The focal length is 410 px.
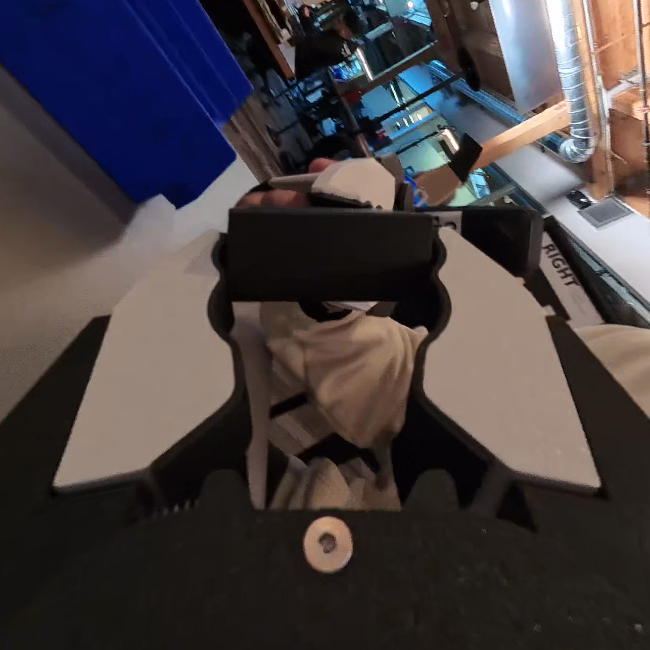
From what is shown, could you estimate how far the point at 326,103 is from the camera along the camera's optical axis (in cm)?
434.3

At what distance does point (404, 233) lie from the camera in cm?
10.9

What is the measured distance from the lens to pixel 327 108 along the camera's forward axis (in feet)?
14.32

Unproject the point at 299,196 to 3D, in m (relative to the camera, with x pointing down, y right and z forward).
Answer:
(-0.077, -0.014, 0.228)

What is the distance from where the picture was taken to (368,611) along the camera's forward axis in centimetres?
4.9

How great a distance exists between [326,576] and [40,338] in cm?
22.8

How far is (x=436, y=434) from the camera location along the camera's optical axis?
7.3 cm

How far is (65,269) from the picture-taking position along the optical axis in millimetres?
251

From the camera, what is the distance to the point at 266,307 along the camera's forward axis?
0.37m

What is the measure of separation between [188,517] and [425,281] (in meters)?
0.08

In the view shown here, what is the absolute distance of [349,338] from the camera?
1.373 feet

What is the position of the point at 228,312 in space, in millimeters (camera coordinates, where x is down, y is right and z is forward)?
(-5, -25, 106)

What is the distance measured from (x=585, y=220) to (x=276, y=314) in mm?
4848

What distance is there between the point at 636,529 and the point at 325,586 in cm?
4.2

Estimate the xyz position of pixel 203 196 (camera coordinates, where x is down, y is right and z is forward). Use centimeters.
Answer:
(-15.4, -14.1, 45.8)

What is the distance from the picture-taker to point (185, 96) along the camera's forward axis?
268 mm
